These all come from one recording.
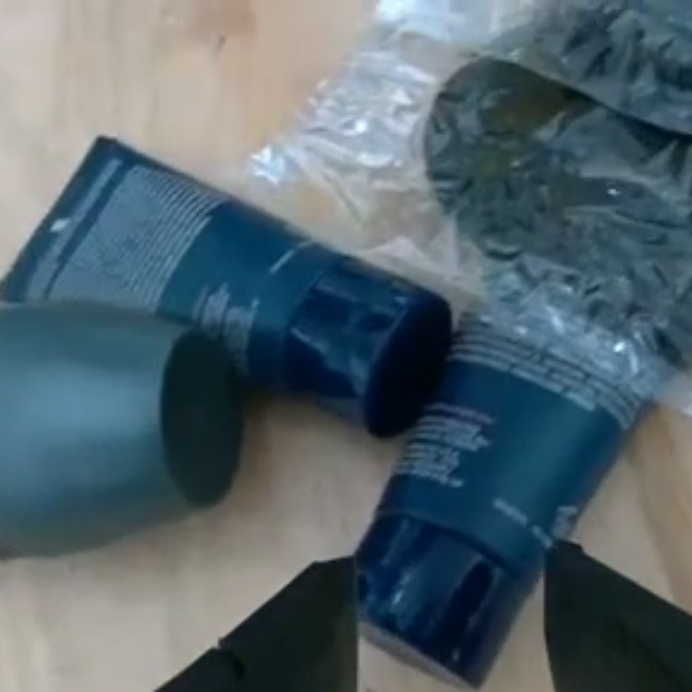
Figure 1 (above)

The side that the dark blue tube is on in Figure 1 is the right.
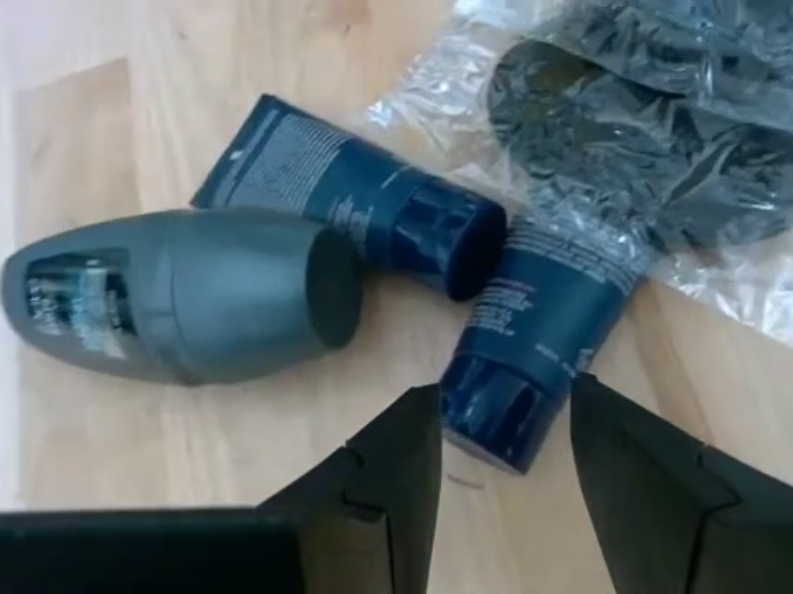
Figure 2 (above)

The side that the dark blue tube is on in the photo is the right.
